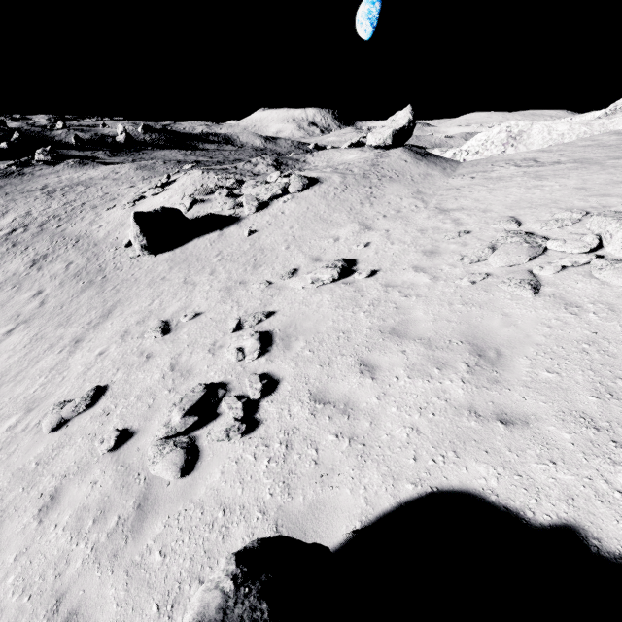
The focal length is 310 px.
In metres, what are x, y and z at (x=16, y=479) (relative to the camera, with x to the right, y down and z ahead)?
(-5.81, 3.32, 6.12)

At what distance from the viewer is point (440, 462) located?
4105 millimetres

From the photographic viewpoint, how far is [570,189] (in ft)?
34.8

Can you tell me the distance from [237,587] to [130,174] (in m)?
48.0

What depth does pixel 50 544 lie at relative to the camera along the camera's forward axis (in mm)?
4715

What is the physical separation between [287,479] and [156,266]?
14.0 m

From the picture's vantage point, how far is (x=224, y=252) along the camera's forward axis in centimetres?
1508

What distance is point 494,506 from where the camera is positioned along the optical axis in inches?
138

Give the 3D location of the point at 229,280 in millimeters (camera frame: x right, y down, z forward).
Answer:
(-3127, -1180, 11984)

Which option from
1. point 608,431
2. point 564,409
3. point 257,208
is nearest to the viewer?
point 608,431

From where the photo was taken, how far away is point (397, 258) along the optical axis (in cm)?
991

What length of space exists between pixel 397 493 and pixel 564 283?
5.57m

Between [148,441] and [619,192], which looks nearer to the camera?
[148,441]

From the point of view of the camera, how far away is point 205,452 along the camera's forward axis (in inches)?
211

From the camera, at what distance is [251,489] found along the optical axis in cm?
455

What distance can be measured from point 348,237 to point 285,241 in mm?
3106

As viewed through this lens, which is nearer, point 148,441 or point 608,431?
point 608,431

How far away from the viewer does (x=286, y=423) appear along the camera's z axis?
213 inches

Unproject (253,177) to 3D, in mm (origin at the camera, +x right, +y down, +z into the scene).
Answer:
(-4416, -10205, 23750)

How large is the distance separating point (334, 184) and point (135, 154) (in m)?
73.8

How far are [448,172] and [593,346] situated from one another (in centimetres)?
1740

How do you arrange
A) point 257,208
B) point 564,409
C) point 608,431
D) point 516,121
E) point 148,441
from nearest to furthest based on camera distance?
1. point 608,431
2. point 564,409
3. point 148,441
4. point 257,208
5. point 516,121

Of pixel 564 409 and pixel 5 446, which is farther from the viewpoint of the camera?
pixel 5 446
